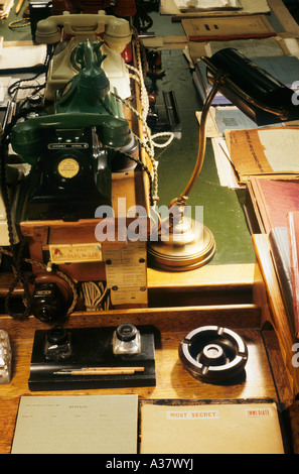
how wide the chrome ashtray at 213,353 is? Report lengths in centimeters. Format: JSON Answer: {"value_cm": 12.6}
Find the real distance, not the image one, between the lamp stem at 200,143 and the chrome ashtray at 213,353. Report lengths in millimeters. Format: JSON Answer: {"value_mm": 398}
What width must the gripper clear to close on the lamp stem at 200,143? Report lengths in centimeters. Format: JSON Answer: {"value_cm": 1.3}
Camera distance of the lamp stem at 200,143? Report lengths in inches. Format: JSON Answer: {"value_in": 55.8}
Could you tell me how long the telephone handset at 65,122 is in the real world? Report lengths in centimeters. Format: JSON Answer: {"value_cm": 20.6}
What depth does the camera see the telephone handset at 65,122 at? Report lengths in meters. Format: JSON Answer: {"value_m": 1.280}
